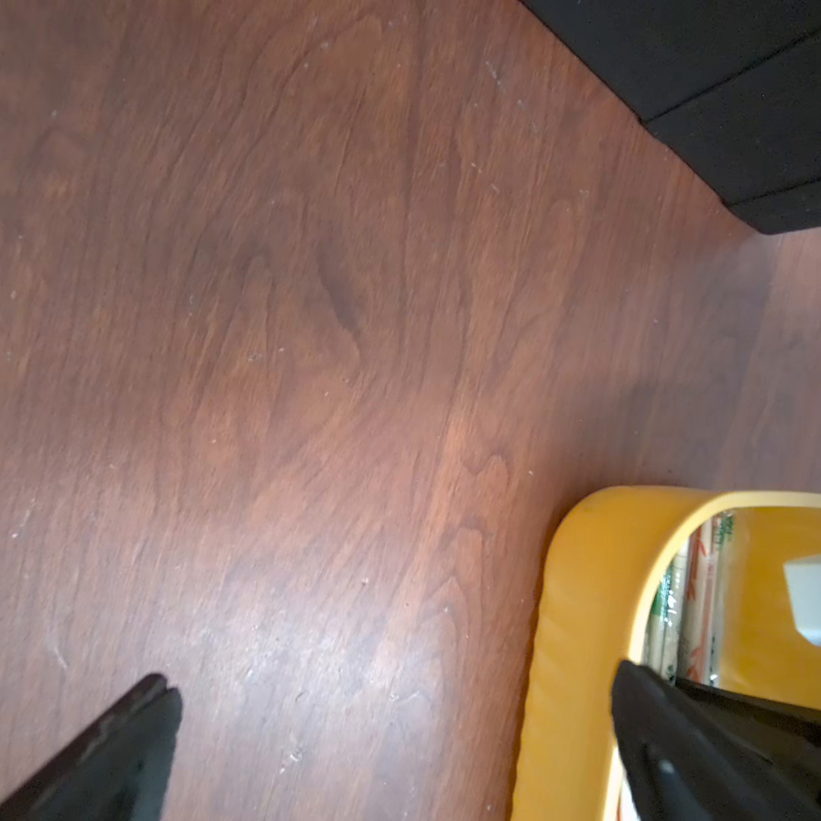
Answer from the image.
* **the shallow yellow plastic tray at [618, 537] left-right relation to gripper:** right
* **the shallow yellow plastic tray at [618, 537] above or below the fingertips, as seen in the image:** above
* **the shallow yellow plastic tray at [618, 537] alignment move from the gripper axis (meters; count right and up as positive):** (0.088, -0.038)
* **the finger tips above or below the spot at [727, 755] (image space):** above
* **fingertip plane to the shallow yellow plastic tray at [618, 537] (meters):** 0.084
